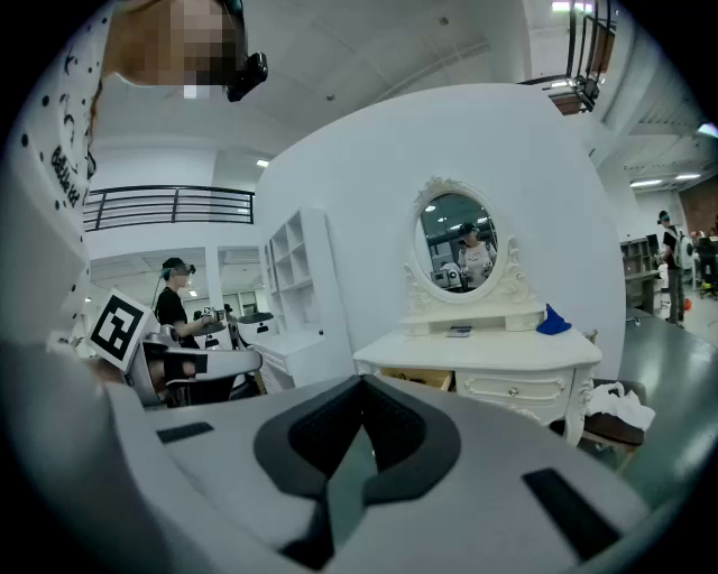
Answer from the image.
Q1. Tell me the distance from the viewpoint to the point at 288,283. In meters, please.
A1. 1.830 m.

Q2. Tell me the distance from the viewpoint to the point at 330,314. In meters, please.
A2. 1.406 m.

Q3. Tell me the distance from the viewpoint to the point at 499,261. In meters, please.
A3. 0.686 m.

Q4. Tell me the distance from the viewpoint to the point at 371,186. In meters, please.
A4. 1.143 m.

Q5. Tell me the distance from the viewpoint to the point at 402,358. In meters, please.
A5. 0.685 m.

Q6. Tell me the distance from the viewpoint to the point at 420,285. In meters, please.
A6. 0.974 m.

